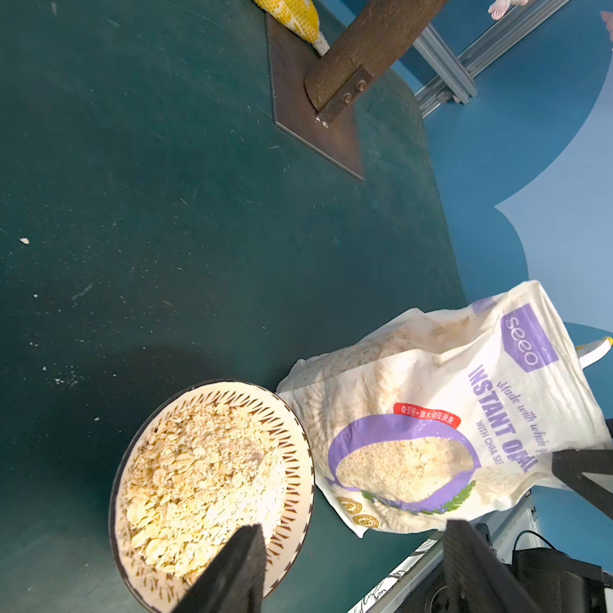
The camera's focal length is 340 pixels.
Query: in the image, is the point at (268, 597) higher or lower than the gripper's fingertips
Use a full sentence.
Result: The point at (268, 597) is lower in the image.
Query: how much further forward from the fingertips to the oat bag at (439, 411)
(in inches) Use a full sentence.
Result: For the fingertips to be even with the oat bag at (439, 411), the arm must advance 4.1 in.
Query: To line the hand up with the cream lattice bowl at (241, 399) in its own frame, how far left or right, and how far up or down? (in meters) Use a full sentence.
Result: The alignment correction needed for the cream lattice bowl at (241, 399) in the tool frame is 0.071 m left and 0.044 m down.
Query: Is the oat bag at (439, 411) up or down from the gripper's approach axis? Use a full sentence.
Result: In the end effector's frame, the vertical direction toward the oat bag at (439, 411) is down.
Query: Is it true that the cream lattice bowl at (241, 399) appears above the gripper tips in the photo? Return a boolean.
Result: True.
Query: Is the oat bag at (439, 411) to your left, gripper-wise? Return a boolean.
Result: false
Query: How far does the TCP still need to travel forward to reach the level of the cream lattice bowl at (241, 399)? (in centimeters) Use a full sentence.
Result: The approach-axis offset between the TCP and the cream lattice bowl at (241, 399) is 11.1 cm.
